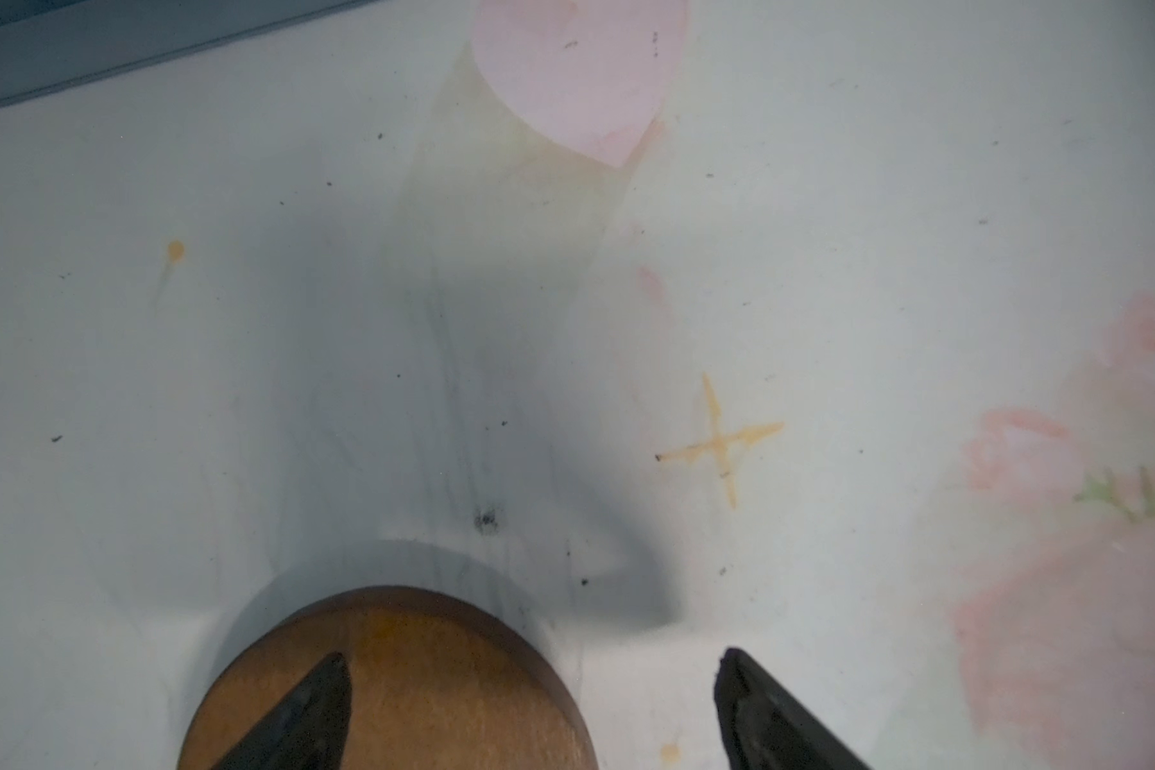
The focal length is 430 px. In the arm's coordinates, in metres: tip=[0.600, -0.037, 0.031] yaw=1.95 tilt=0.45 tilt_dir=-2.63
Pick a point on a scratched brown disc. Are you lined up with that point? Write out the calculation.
Scratched brown disc: pixel (459, 699)
Going straight down, the gripper lands at: (532, 625)
Offset right in the image ≈ -0.017 m
Offset up in the image ≈ -0.013 m
Image right, in the arm's axes = (cos(yaw), sin(yaw)) = (cos(1.95), sin(1.95)) = (-0.370, 0.929)
Image up, in the arm's axes = (-sin(yaw), cos(yaw)) = (-0.929, -0.370)
Move = offset right × image right + offset up × image up = -0.017 × (-0.370, 0.929) + (-0.013) × (-0.929, -0.370) = (0.018, -0.011) m
Target = tip + move = (0.600, -0.037) + (0.018, -0.011) = (0.618, -0.048) m
Length of the move = √(0.018² + (-0.011)²) = 0.021 m
Lined up (within 0.02 m)? 0.021 ≥ 0.02, so no
